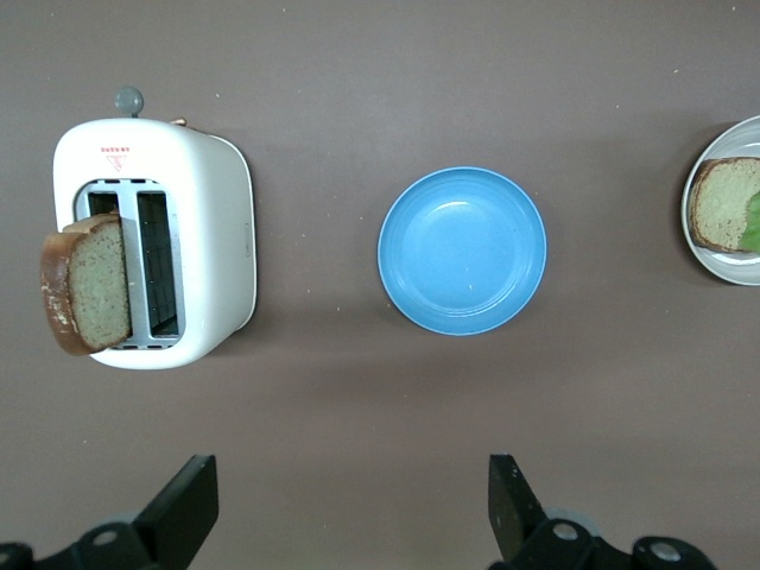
Operator: From the viewpoint of someone looking back toward the camera, is the white toaster on their left or right?
Robot: Right.
Operator: Seen from the wrist camera, if the arm fetches the white toaster and brings it back to the gripper's starting point, is the trip out a move to the left?
Robot: Yes.
